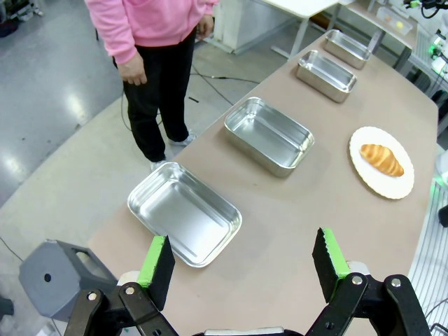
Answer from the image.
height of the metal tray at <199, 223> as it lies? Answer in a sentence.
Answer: It's 2.0 inches tall.
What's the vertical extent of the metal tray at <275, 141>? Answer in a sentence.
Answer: It stands 2.2 inches high.
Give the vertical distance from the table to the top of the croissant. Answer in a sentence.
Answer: Its top is 1.9 inches up.
